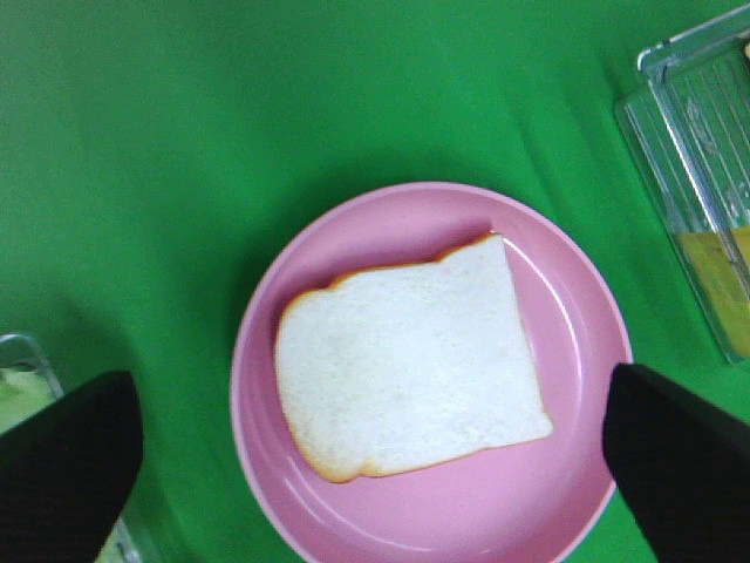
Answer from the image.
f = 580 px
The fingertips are 192 mm off the table.
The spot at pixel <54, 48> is 0 mm above the table.
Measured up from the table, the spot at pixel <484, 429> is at 29 mm.
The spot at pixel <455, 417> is 29 mm above the table.
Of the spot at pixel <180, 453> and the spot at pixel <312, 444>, the spot at pixel <312, 444> is higher.
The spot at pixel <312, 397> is 27 mm above the table.
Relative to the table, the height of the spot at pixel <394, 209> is 18 mm.
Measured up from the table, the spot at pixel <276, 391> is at 20 mm.
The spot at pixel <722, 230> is 47 mm above the table.
